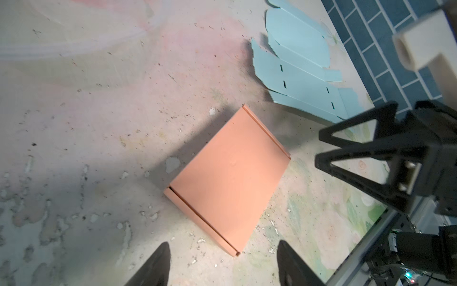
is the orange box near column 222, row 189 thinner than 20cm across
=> yep
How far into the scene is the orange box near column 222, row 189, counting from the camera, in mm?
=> About 184mm from the camera.
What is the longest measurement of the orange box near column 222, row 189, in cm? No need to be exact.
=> About 15cm.
